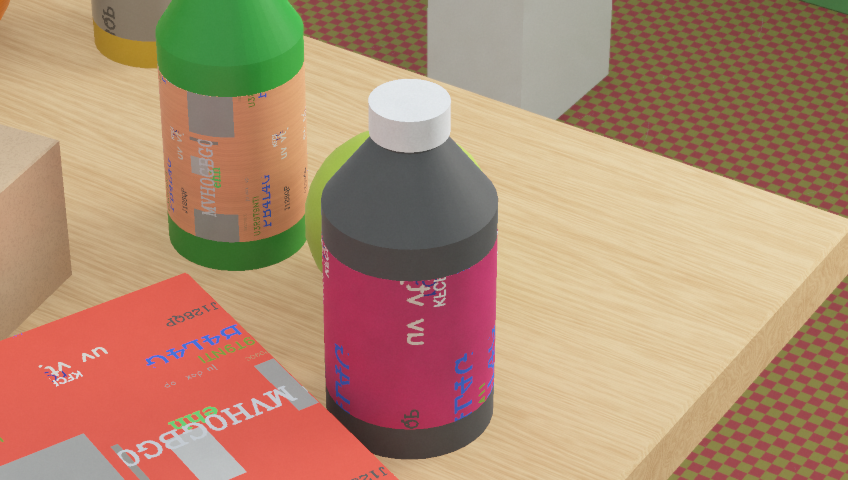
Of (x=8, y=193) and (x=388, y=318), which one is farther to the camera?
(x=8, y=193)

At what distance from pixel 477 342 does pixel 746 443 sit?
1.441 m

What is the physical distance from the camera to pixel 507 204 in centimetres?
110.4

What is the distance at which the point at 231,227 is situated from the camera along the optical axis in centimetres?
104.9

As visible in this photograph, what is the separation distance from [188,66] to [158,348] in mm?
118

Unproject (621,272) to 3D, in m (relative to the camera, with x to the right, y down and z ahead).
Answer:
(0.084, 0.014, 1.061)

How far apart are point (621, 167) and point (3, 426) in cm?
33.0

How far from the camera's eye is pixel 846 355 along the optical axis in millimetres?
2459

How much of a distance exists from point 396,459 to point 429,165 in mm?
125

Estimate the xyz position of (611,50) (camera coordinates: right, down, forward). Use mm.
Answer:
(222, -224, 2947)

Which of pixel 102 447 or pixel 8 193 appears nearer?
pixel 102 447

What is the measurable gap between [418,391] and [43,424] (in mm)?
142

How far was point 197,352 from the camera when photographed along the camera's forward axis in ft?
3.198

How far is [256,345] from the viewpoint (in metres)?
0.979

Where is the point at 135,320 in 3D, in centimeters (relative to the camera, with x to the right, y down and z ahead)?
(-11.5, 3.2, 99.2)

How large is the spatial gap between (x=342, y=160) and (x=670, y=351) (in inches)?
6.09

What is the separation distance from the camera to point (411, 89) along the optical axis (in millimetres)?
911

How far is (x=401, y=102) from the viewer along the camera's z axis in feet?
2.965

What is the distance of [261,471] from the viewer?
91.5cm

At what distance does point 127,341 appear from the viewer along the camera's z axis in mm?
980
